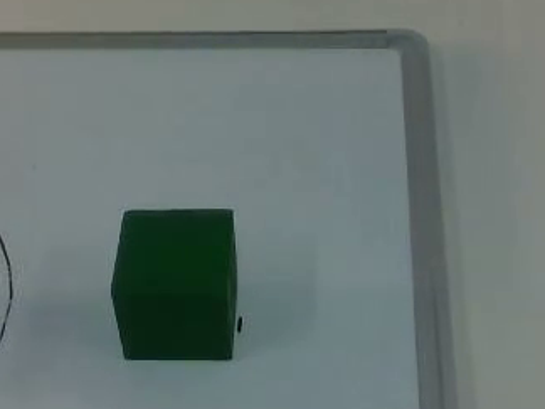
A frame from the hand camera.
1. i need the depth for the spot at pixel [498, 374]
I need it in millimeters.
447 mm.
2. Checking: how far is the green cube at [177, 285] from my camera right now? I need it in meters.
0.420 m.
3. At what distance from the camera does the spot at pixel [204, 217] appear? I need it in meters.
0.446 m.
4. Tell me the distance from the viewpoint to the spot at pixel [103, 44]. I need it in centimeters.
62.7 cm.
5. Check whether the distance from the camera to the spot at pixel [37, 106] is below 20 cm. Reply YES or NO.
NO.
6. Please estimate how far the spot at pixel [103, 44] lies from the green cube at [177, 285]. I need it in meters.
0.251 m.
